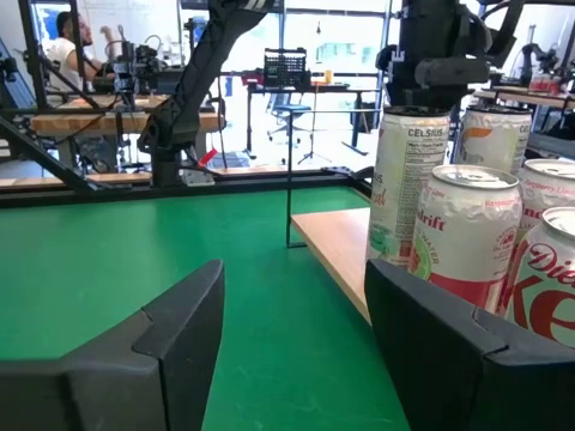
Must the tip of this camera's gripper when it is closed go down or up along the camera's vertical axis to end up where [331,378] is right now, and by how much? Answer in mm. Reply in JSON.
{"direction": "down", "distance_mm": 116}

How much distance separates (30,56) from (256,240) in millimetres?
1553

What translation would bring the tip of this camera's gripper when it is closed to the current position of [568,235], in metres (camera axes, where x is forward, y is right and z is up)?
(0.072, 0.121, 0.010)

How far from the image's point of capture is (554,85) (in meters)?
2.41

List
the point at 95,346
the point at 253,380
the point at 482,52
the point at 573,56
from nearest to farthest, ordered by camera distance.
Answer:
the point at 95,346
the point at 253,380
the point at 482,52
the point at 573,56

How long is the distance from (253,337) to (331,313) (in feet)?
0.29

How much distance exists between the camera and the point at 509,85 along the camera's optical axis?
2.70 metres

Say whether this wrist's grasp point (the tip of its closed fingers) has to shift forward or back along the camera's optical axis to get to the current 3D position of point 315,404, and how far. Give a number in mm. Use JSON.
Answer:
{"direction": "forward", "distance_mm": 188}

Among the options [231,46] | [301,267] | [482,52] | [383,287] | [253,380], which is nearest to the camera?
[383,287]

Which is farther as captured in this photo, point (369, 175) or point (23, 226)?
point (369, 175)

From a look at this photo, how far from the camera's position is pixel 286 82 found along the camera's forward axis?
312.7cm

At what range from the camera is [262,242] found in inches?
21.73

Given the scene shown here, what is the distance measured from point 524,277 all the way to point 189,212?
526 mm

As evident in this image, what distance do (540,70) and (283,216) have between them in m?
2.73

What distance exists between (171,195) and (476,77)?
1.747ft

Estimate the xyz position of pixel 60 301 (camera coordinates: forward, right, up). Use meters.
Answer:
(0.403, -0.241, -0.091)

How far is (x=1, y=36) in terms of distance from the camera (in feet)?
9.39

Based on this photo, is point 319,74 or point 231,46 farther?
point 319,74

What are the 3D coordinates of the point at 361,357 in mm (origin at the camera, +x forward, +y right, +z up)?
(347, 64, -125)

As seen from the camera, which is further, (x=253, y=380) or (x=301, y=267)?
(x=301, y=267)

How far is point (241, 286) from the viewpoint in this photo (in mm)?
445

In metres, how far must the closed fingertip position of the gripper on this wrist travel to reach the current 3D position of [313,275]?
0.37

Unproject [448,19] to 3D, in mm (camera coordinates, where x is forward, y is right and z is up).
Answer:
(357, 145, 176)

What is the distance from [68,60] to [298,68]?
1790 mm

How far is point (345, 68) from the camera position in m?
3.59

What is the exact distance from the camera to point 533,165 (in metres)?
0.29

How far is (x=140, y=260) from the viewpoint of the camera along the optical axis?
0.49 metres
